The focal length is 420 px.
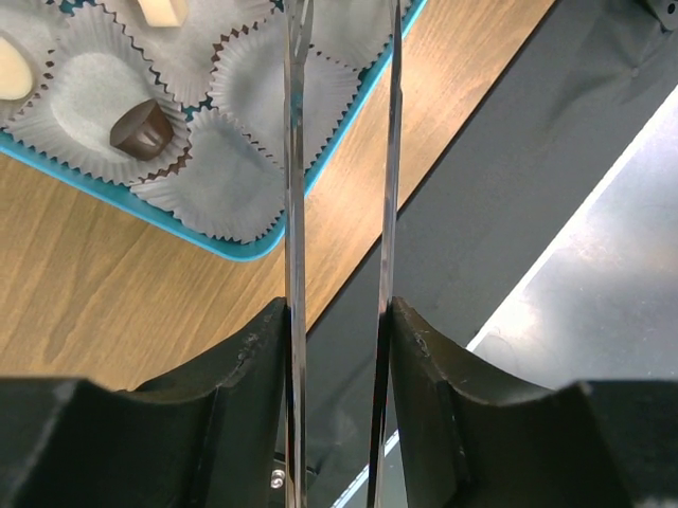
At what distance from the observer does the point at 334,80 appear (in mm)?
221

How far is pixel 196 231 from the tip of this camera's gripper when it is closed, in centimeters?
10.5

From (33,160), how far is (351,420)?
10.81 inches

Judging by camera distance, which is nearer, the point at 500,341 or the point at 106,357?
the point at 106,357

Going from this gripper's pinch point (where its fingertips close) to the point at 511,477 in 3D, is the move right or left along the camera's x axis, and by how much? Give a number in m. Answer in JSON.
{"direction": "right", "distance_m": 0.023}

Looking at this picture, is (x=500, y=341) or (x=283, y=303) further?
(x=500, y=341)

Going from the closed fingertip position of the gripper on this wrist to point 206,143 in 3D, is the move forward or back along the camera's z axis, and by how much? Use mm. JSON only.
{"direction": "forward", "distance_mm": 65}

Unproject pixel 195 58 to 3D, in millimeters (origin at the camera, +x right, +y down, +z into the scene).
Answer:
(-72, -98, 202)

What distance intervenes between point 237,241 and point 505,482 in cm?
20.4

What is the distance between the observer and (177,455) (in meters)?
0.055

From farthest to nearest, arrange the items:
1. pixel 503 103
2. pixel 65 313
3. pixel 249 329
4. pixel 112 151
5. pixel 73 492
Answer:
1. pixel 503 103
2. pixel 65 313
3. pixel 112 151
4. pixel 249 329
5. pixel 73 492

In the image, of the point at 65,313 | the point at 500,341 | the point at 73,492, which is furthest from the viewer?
the point at 500,341

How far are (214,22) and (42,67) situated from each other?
0.084 metres

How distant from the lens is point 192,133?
0.210 metres

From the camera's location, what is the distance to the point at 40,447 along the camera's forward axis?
33 mm

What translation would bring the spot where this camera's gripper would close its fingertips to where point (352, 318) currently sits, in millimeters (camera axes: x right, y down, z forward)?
(9, 27, 155)

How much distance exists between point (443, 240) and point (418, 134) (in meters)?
0.078

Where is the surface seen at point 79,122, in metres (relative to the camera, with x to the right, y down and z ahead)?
(-0.133, -0.068, 0.207)

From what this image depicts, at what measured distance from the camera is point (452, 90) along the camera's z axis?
0.873ft

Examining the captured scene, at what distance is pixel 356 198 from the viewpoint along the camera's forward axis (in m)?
0.275

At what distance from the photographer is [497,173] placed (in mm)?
291

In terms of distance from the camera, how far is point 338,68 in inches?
8.54

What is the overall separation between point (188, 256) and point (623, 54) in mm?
322

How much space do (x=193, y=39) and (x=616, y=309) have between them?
39.2 cm

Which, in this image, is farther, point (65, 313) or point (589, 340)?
point (589, 340)

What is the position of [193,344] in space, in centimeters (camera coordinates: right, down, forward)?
(-10.2, 5.9, 28.1)

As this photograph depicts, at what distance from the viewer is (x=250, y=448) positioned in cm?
8.7
